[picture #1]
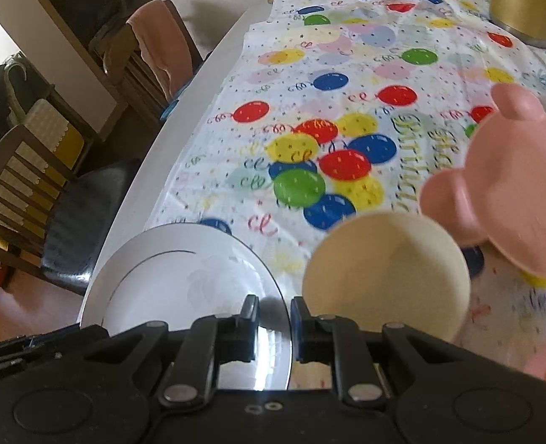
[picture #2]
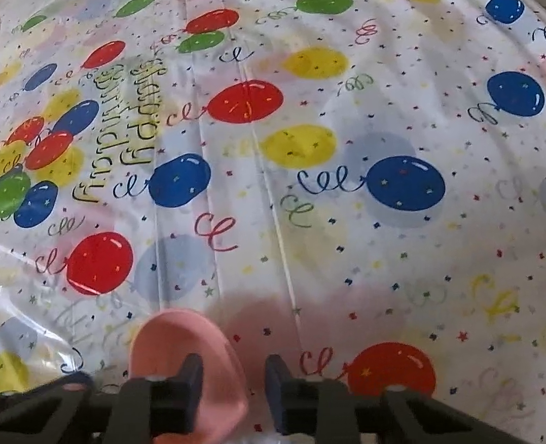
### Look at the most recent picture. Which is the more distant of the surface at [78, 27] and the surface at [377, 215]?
surface at [78, 27]

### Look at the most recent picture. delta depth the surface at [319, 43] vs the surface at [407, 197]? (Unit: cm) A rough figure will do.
7

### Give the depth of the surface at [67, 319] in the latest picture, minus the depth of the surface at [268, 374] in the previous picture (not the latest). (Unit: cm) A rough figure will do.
7

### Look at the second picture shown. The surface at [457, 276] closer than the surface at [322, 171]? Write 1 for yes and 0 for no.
1

